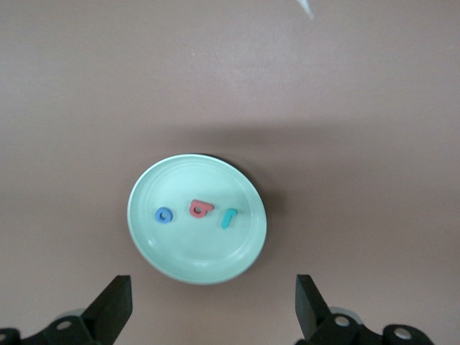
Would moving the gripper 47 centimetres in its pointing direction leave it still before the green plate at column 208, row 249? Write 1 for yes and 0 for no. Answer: 0
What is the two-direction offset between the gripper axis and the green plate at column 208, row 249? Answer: 2.6 centimetres left, then 7.4 centimetres down
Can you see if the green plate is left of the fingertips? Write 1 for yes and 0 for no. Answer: 1
